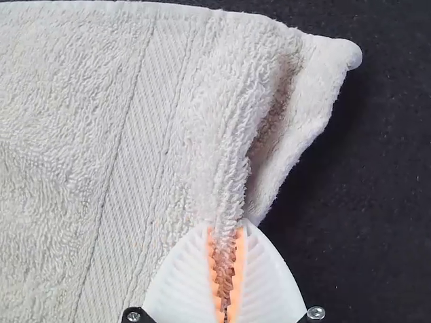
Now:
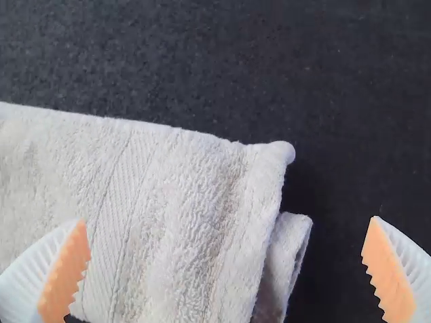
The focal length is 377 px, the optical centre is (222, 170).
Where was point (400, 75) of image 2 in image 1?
out of view
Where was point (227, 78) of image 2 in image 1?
out of view
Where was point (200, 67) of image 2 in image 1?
out of view
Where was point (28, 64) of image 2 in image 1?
out of view
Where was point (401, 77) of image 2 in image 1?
out of view
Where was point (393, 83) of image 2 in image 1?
out of view
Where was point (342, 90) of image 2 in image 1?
out of view
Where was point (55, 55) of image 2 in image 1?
out of view
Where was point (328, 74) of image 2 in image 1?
out of view
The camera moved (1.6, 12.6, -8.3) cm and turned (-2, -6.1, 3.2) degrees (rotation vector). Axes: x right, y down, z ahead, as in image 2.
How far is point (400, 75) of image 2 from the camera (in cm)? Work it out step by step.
Match in image 1: out of view, so can't triangulate
Estimated depth ≈ 16.9 cm
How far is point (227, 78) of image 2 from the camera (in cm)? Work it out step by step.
Match in image 1: out of view, so can't triangulate
Estimated depth ≈ 18.5 cm
